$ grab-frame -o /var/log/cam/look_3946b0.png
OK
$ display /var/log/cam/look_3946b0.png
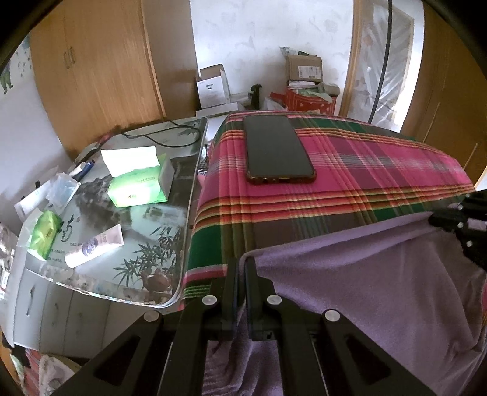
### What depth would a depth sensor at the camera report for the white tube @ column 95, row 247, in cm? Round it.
Approx. 28 cm.

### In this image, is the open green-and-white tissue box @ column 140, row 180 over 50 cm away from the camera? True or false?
False.

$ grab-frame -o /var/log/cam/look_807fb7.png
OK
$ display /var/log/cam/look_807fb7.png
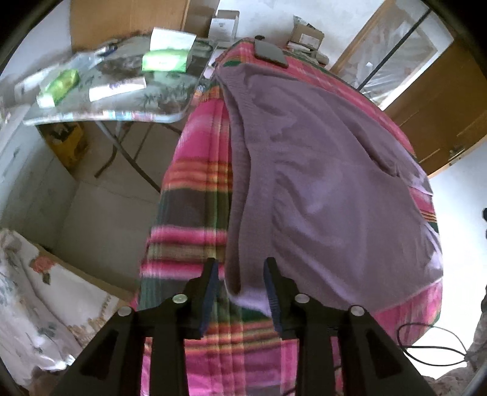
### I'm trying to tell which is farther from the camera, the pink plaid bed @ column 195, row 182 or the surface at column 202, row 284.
The pink plaid bed @ column 195, row 182.

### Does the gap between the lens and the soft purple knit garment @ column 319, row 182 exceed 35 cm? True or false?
False.

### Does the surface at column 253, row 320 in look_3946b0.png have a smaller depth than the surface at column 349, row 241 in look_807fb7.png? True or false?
True.

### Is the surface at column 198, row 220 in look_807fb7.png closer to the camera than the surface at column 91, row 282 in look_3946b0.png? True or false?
True.

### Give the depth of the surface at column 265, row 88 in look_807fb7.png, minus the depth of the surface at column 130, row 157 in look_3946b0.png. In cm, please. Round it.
-7 cm.

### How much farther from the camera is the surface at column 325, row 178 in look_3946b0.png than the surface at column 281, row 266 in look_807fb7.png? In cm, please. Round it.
6 cm.

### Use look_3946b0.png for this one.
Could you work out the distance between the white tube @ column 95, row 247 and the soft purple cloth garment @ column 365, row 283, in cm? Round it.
Approx. 42 cm.

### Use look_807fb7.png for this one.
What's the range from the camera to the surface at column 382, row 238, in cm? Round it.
Approx. 20 cm.

